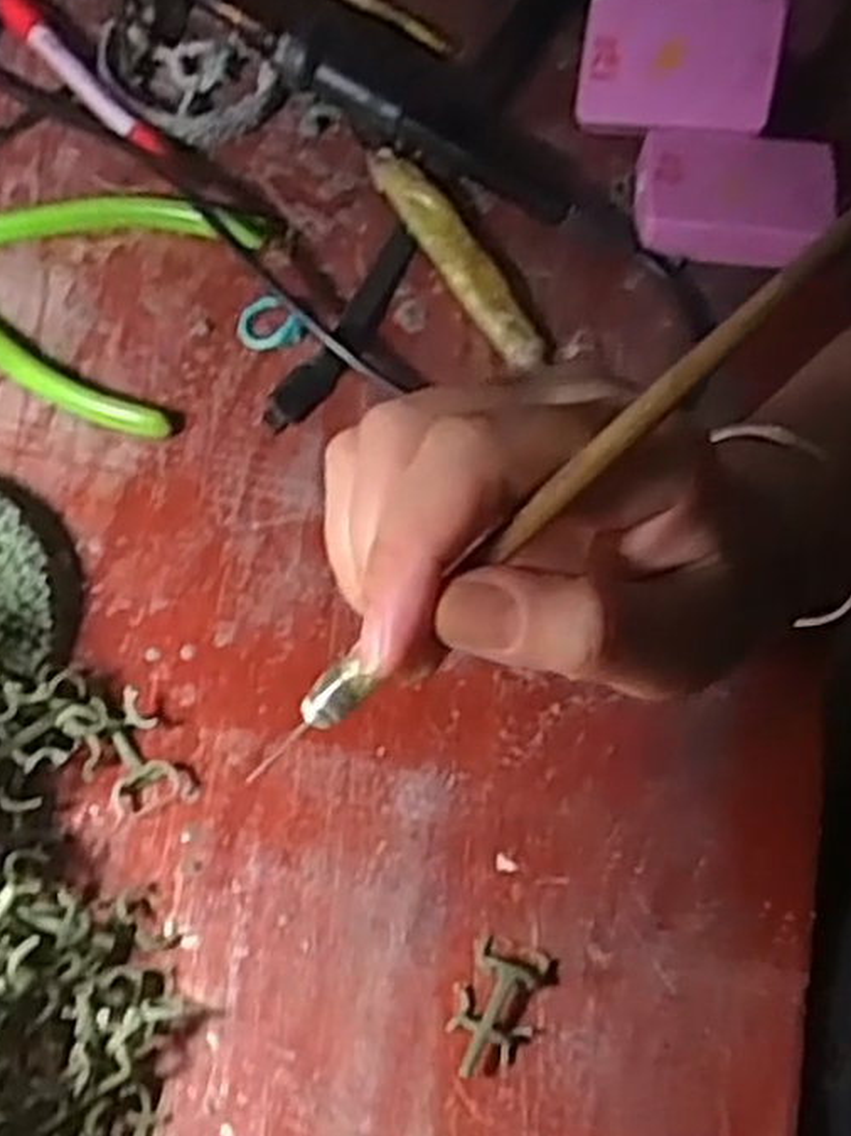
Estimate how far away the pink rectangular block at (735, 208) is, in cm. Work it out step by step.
Opposite edges: (633, 190), (836, 209)
Real span: about 7.5 cm
Apparent span = sqrt((836 - 633)^2 + (209 - 190)^2) = 204 px
Focal length: about 1190 px
Distance from the camera = focal length * real span / apparent span = 1190 * 7.5 / 204 = 43.8 cm
